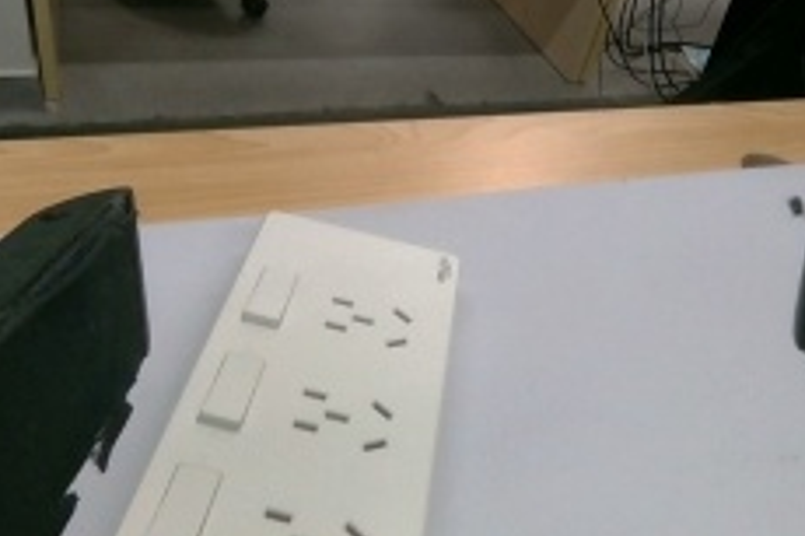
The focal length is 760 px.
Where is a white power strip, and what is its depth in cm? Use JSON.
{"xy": [281, 495], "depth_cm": 22.7}
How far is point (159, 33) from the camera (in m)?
1.73
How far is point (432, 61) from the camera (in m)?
1.84
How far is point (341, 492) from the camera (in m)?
0.23
